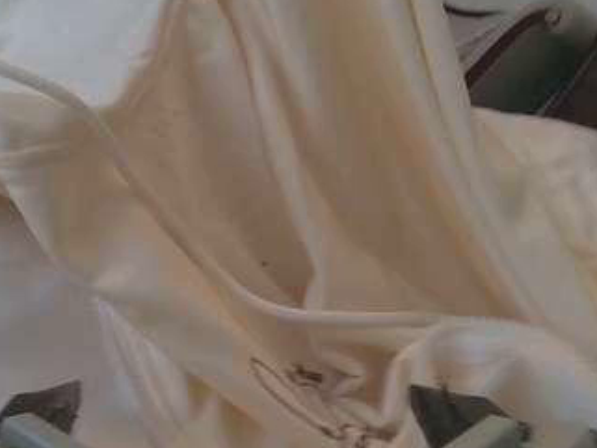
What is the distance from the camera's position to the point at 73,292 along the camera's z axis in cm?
25.5

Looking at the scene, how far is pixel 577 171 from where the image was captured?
108.1 cm

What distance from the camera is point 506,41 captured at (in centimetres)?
289.5

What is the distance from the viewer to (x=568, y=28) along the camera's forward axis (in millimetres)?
2822

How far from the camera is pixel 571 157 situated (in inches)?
45.52

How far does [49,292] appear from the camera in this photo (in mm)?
248

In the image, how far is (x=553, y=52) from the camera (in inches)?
119.04

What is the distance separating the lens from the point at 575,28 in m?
2.859

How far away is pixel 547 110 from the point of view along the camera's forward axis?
9.988 feet
